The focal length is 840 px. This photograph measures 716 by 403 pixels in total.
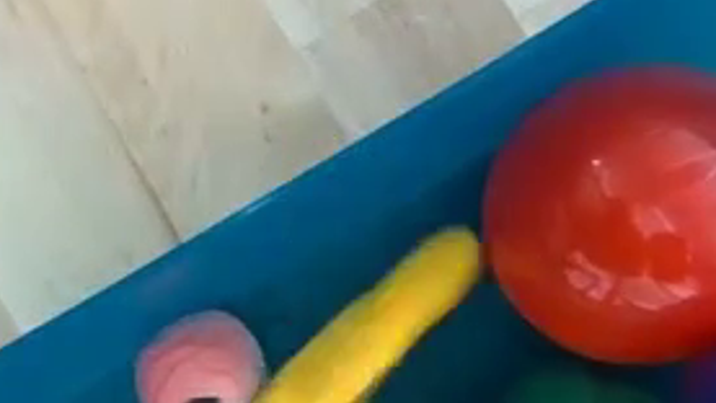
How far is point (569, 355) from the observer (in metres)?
0.182

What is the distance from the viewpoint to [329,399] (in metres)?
0.139

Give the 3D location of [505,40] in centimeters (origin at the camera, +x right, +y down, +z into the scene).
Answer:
(3.1, -3.4, 19.2)

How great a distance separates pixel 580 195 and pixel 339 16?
0.241 ft

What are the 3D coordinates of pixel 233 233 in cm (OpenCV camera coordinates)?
(-2.8, 0.7, 18.6)

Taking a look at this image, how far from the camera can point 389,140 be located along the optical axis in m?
0.187

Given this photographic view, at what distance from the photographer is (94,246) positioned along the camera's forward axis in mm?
193

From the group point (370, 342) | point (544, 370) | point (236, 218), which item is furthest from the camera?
point (236, 218)

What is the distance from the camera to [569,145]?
0.150 m

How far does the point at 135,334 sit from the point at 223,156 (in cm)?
4.5

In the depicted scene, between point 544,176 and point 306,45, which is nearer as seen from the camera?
point 544,176

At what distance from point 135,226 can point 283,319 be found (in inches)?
1.61

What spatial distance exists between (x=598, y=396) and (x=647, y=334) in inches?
0.68

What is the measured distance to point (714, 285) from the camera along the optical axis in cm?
14.4

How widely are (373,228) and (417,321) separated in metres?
0.038

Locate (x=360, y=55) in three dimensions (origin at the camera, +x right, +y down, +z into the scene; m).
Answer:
(0.000, -0.032, 0.193)

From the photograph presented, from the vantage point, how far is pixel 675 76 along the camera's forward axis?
155 millimetres

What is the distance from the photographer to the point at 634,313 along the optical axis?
146 mm

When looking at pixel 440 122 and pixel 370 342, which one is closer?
pixel 370 342

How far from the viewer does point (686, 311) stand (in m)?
0.145

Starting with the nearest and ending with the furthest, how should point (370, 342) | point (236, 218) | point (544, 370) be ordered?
point (370, 342) < point (544, 370) < point (236, 218)

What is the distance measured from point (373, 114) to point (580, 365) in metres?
0.069

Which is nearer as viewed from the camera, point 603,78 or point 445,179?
point 603,78
